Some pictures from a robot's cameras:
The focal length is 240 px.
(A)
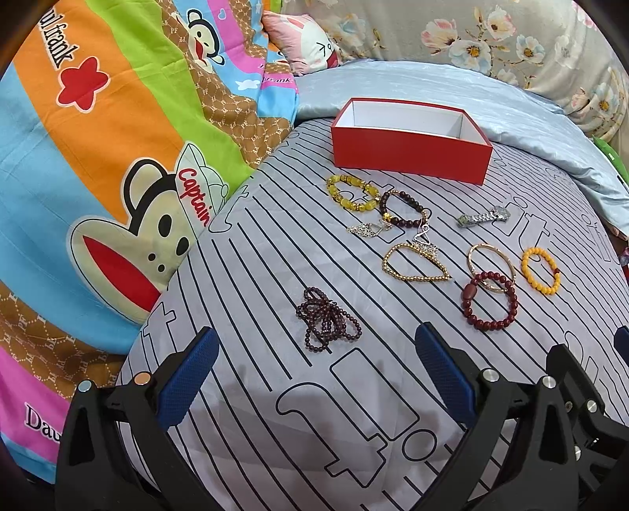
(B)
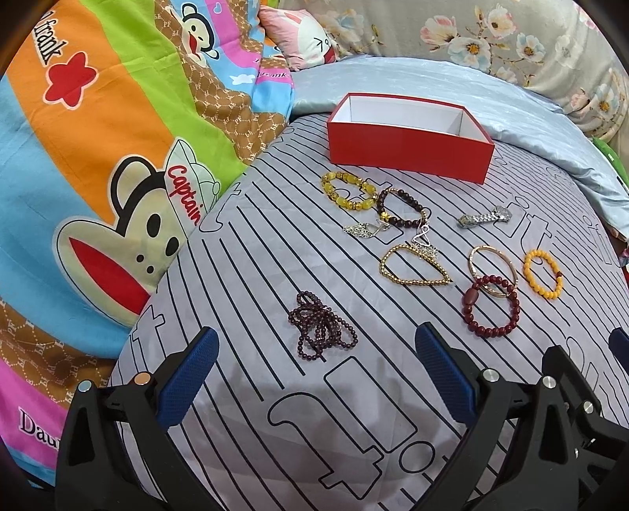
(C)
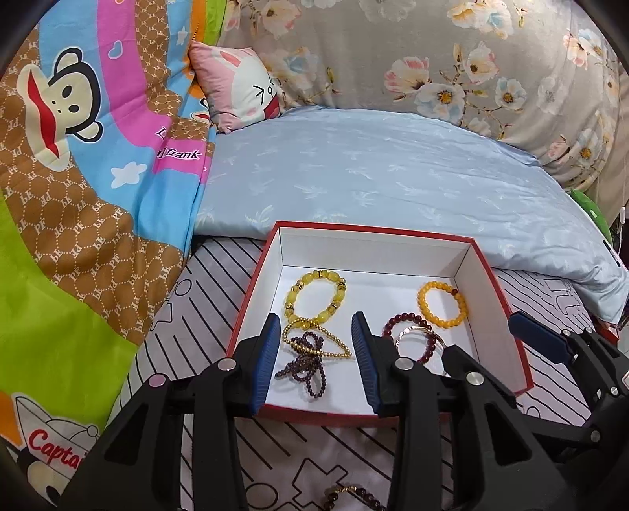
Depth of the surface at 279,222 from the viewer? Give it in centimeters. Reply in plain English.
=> I'd estimate 25.7 centimeters.
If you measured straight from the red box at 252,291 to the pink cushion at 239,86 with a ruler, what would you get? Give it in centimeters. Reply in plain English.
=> I get 72.1 centimeters.
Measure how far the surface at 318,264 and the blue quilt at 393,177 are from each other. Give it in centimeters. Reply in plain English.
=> That's roughly 24.5 centimeters.
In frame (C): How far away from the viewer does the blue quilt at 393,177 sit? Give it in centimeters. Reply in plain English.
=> I'd say 41.4 centimeters.
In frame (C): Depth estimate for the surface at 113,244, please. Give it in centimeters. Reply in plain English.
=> 22.9 centimeters, roughly.
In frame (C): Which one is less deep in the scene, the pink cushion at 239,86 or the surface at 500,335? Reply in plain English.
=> The surface at 500,335 is nearer.
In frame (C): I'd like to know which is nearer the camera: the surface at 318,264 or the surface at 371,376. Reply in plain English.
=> Closer: the surface at 371,376
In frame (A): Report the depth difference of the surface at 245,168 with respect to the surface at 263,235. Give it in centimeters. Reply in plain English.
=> Close to 13.5 centimeters.
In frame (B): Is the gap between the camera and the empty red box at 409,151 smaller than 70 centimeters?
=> Yes.
